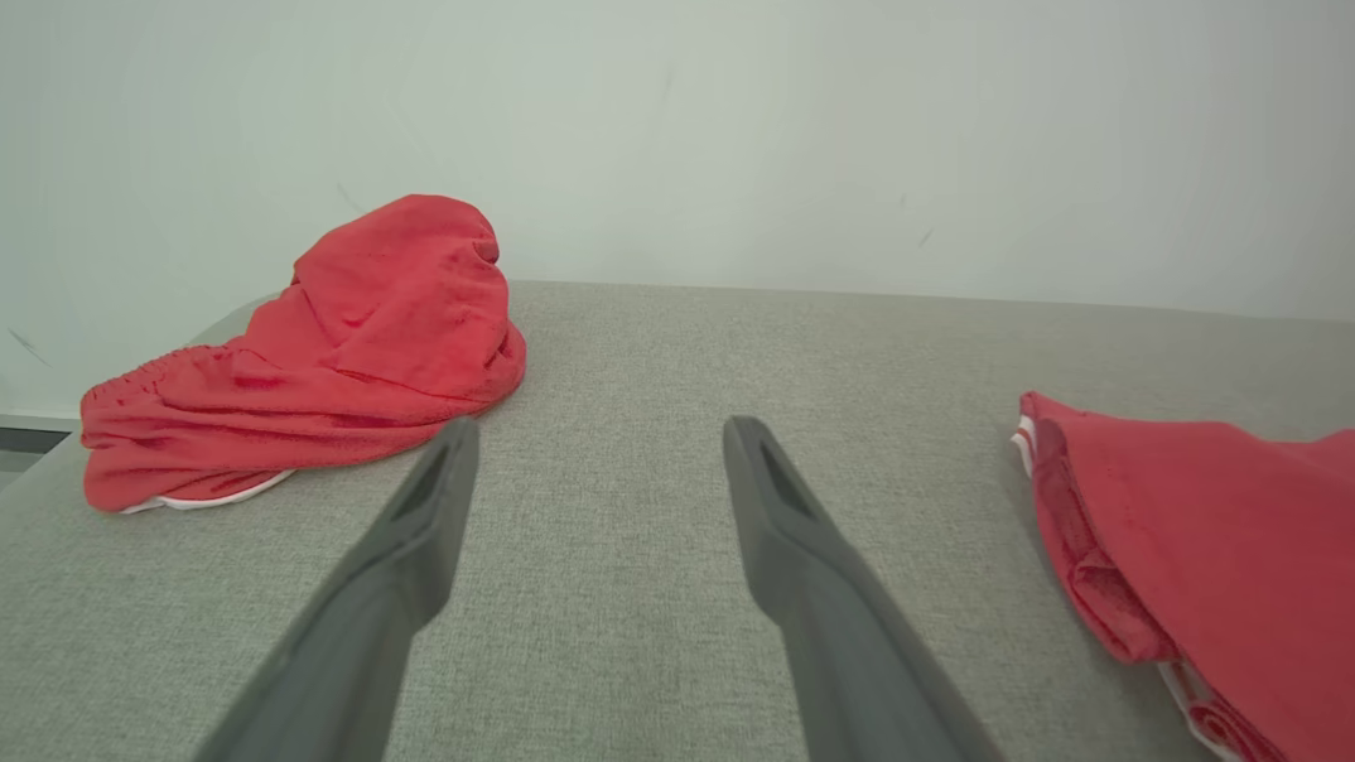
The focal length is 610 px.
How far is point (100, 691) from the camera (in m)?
0.196
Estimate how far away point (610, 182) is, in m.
0.598
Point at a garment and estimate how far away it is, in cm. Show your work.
Position in the image: (382, 351)
Edge pixels: (86, 471), (504, 278)
Span in pixels = sqrt((504 - 86)**2 + (471 - 278)**2) = 460 px
True span ~ 20.6 cm
Depth = focal length * true span / span in pixels = 610 * 20.6 / 460 = 27.3 cm
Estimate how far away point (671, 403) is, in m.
0.311
